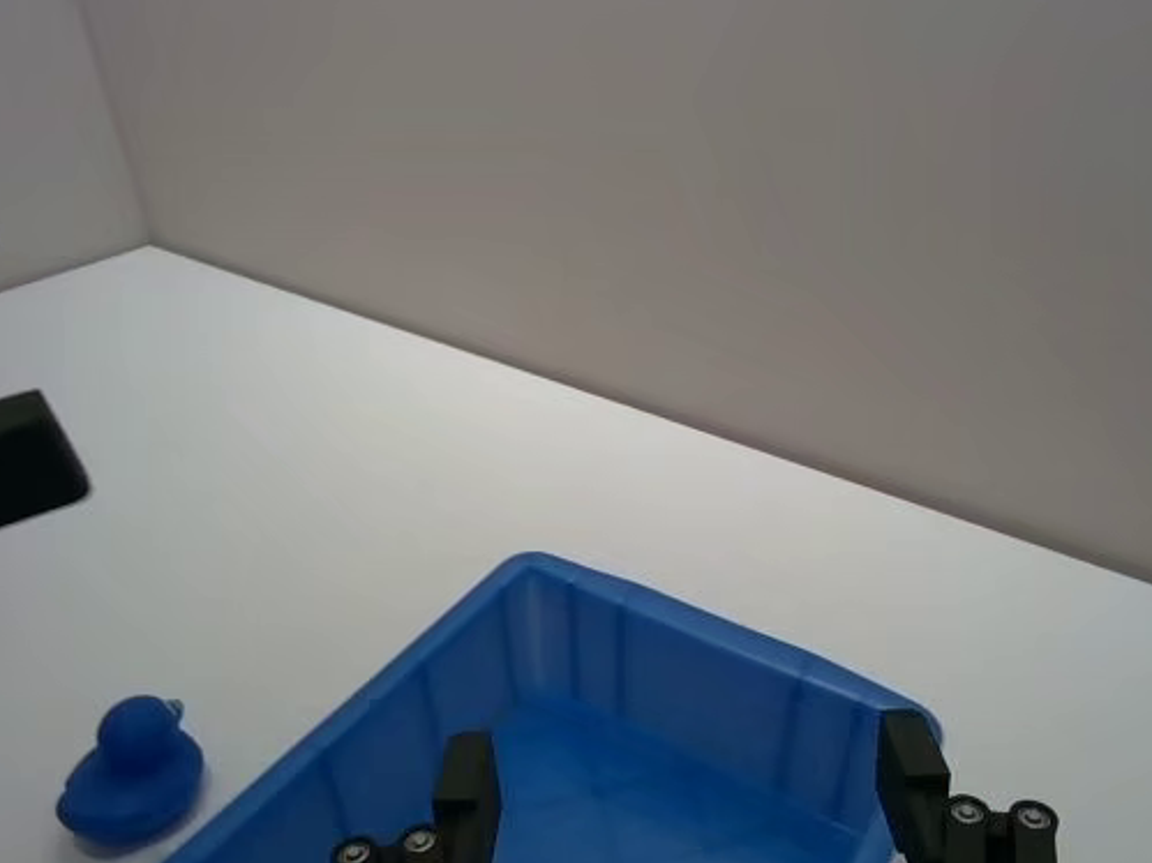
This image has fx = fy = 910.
Operator: Is a blue doll in the frame? Answer yes or no.
Robot: Yes.
